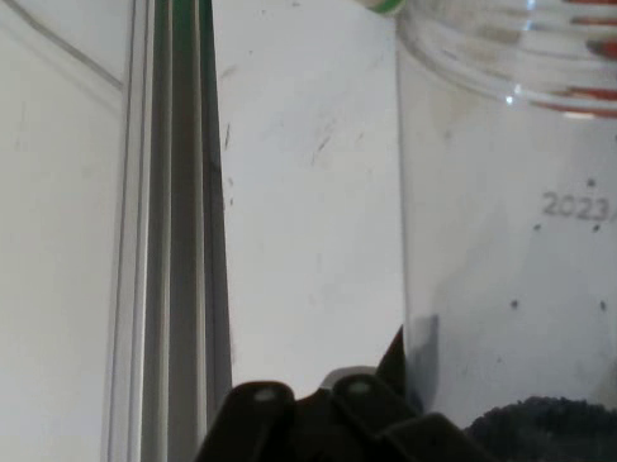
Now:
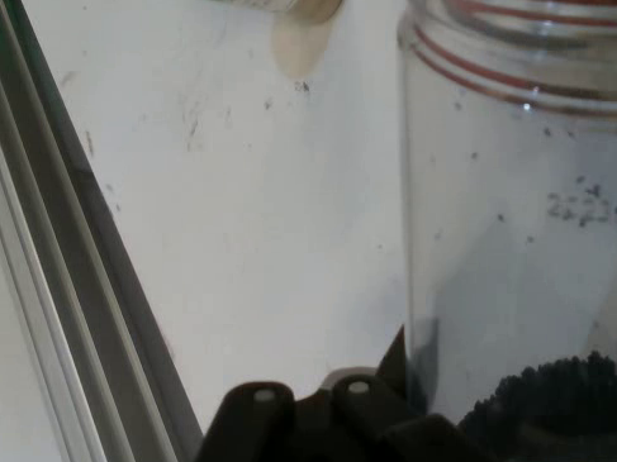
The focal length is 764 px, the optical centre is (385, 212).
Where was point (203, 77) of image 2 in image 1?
[347, 98]
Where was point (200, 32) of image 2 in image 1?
[359, 54]
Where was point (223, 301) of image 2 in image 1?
[297, 321]
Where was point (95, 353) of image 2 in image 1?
[167, 341]
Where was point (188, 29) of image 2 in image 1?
[348, 50]
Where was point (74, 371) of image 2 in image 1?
[142, 351]
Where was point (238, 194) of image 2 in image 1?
[345, 218]
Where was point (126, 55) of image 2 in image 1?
[285, 63]
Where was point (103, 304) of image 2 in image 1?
[191, 297]
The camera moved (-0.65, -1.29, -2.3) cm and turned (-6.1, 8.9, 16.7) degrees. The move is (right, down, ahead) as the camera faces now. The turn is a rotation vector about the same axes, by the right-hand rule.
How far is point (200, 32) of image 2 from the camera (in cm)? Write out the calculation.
In image 1: (359, 54)
Lens distortion: small
With the camera's turn undone = (359, 54) rotated by (6.1, -8.9, -16.7) degrees = (179, -4)
Parallax in y = -4 - 32 = -36 px
Pixels from centre = -4 - 212 = -216 px
Depth = (focal length · move down - pixels from centre · move ahead) / parallax = (764 · (-1.29) - (-216) · (-2.3)) / (-36) = (-985.56 - 496.8) / (-36) = -1482.36 / (-36) = 41.2 cm
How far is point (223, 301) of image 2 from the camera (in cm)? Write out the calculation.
In image 1: (297, 321)
Lens distortion: small
With the camera's turn undone = (297, 321) rotated by (6.1, -8.9, -16.7) degrees = (201, 280)
Parallax in x = 201 - 223 = -22 px
Pixels from centre = 201 - 385 = -184 px
Depth = (focal length · move right - pixels from centre · move ahead) / parallax = (764 · (-0.65) - (-184) · (-2.3)) / (-22) = (-496.6 - 423.2) / (-22) = -919.8 / (-22) = 41.8 cm
